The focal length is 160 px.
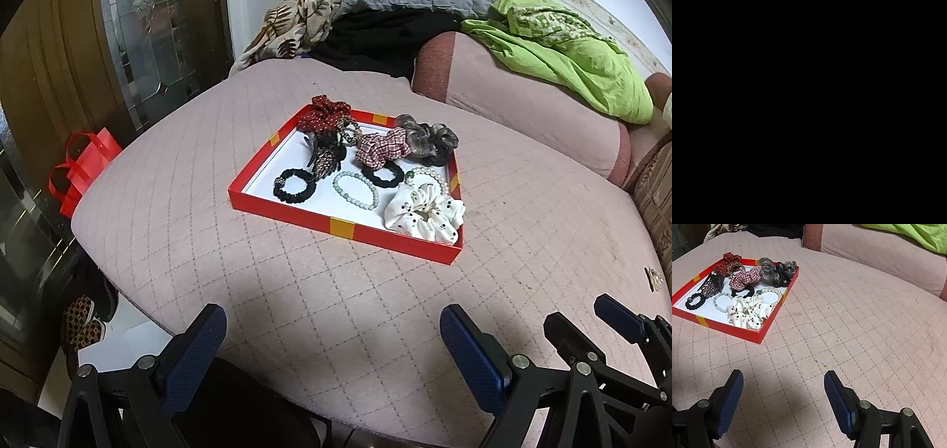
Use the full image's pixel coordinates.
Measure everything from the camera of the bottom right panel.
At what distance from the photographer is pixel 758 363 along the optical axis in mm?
234

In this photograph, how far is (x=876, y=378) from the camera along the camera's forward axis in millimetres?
249

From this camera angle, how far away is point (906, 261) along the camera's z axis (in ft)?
1.73

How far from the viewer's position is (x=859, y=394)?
0.22 meters

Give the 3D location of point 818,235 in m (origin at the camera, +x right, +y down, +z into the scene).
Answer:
(0.058, -0.431, 0.586)

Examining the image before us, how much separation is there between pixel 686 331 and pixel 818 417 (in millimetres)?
286

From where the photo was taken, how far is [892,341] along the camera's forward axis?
1.027 ft

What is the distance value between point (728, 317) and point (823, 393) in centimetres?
21.6

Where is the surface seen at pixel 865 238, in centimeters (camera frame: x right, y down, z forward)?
(25.2, -39.7, 53.7)

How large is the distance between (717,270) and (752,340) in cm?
27.2

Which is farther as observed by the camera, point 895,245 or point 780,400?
point 895,245

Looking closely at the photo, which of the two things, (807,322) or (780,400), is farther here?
(807,322)

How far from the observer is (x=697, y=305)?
0.28 meters

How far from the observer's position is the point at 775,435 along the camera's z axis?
0.17m

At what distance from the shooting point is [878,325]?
0.34 metres

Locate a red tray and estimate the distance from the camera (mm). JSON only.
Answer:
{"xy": [714, 324], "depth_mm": 246}

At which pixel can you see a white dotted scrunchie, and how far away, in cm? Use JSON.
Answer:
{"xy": [748, 312], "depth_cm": 26.9}

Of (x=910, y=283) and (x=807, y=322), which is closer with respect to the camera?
(x=807, y=322)

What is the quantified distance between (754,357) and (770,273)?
0.21 metres
